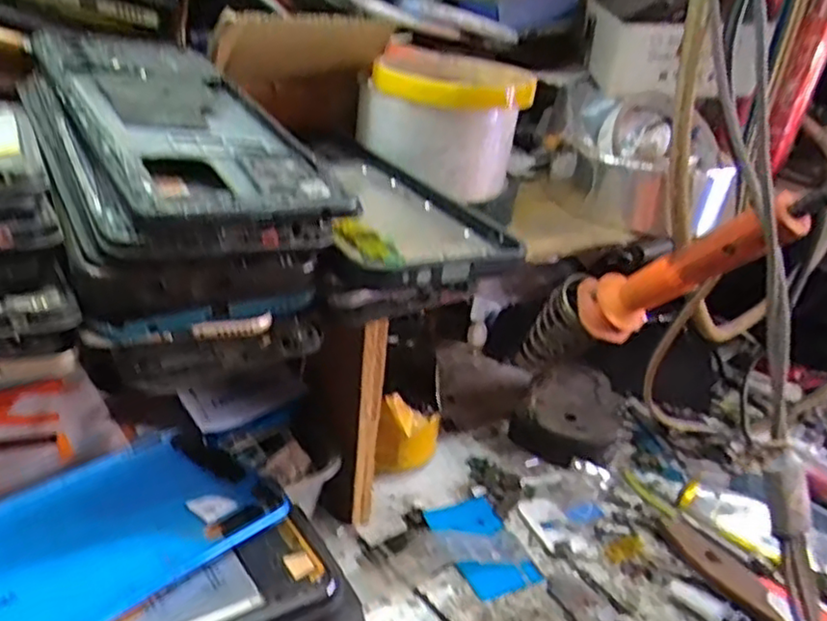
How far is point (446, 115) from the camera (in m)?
0.330
